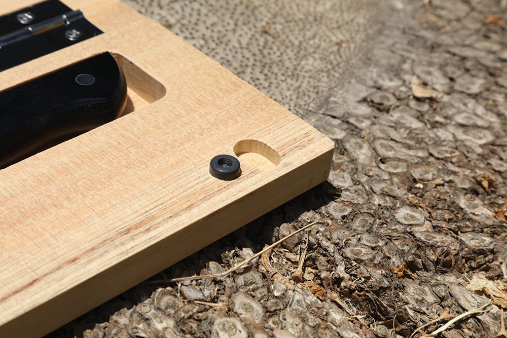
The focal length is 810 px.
[request] How much jaw opening does the circular rubber grommet require?
[reply] 0.4 inches
[request] I'd like the real length of the dry twig seen at <234, 267>, please.
[reply] 2.7 inches
[request] Tell me which of the dry twig seen at <234, 267> and the dried leaf seen at <423, 89> sits nearer to the lens.
[reply] The dry twig
[request] Give me the range from the camera to the circular rubber grommet.
[reply] 11.8 inches
